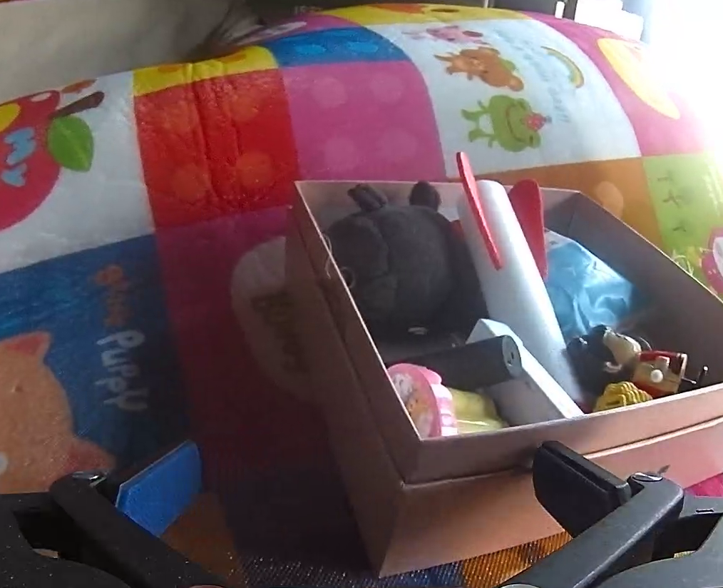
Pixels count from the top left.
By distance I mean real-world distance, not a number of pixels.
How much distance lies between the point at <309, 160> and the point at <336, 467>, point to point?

20.7 centimeters

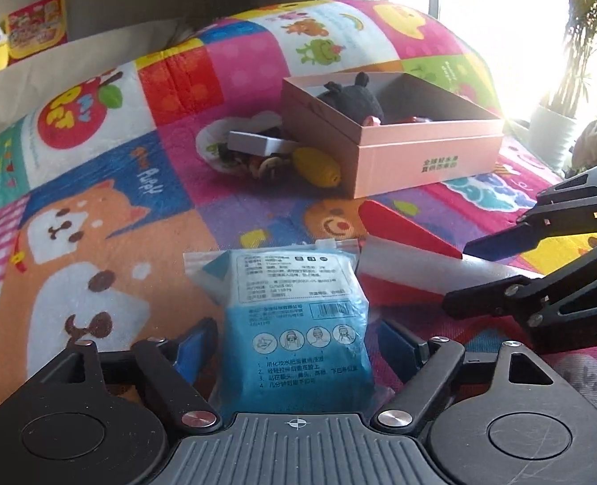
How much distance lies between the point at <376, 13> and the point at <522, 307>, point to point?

59.2 centimeters

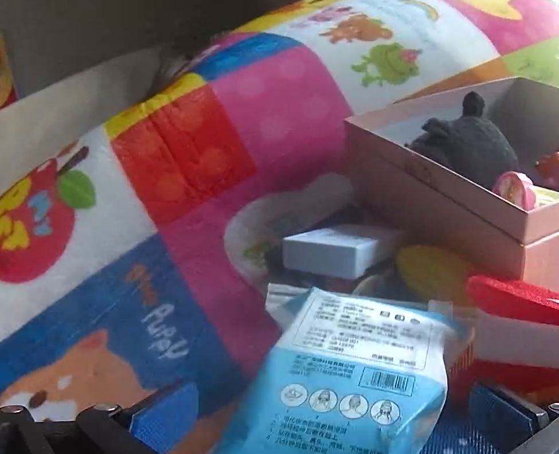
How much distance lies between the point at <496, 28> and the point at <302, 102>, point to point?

27.0 centimeters

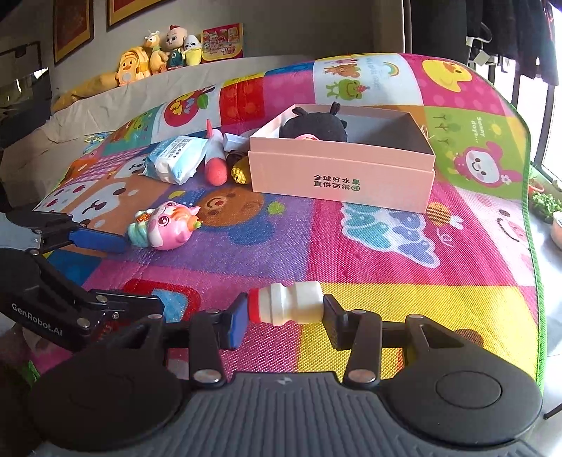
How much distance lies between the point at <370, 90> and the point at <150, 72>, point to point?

148.8 centimeters

